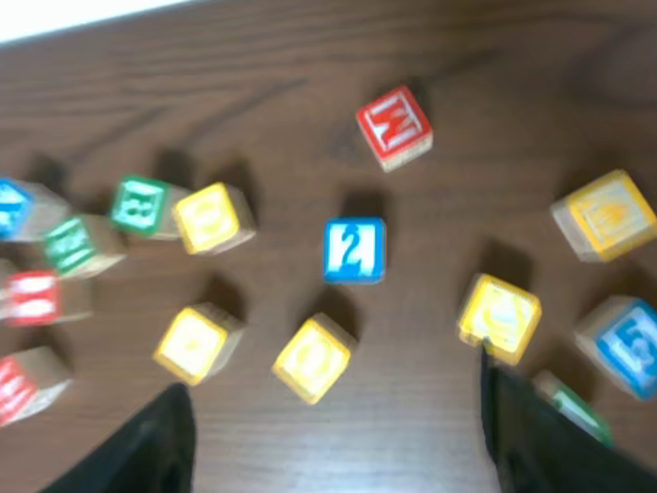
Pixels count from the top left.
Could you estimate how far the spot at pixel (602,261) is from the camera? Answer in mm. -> approximately 250 millimetres
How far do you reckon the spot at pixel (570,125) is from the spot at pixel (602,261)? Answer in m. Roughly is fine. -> approximately 0.08 metres
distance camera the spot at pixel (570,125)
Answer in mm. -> approximately 256 millimetres
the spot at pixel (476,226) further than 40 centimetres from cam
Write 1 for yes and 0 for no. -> 0
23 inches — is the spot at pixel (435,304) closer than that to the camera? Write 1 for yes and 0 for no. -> 1
